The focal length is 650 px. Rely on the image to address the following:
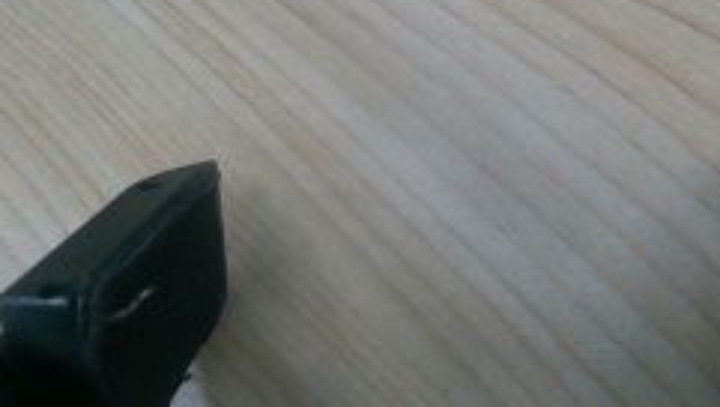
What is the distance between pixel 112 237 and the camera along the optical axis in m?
0.072

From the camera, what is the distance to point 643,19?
12.7cm

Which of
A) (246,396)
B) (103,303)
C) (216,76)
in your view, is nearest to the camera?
(103,303)

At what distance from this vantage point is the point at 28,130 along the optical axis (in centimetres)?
12.6

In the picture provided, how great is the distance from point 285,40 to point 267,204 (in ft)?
0.118

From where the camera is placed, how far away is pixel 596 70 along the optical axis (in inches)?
4.83

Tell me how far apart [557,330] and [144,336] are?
63 mm

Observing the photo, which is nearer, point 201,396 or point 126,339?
point 126,339

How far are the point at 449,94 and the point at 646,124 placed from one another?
38 millimetres

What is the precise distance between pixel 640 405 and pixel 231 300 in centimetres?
6.7

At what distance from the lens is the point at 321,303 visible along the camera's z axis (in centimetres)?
10.9

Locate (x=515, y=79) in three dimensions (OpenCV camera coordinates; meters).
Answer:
(0.030, -0.024, 0.123)

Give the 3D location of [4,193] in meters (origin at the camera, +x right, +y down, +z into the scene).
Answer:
(-0.063, -0.002, 0.121)

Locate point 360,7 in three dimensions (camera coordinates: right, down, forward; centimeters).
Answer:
(0.0, -4.0, 13.3)

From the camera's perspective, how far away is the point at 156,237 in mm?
74

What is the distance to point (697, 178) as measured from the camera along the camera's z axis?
0.112m

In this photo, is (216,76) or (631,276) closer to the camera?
(631,276)

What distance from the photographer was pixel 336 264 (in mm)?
111

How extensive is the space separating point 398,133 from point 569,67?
0.036 metres

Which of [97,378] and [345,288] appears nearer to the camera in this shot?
[97,378]

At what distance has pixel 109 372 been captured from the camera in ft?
0.216

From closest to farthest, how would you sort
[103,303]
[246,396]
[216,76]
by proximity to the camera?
1. [103,303]
2. [246,396]
3. [216,76]
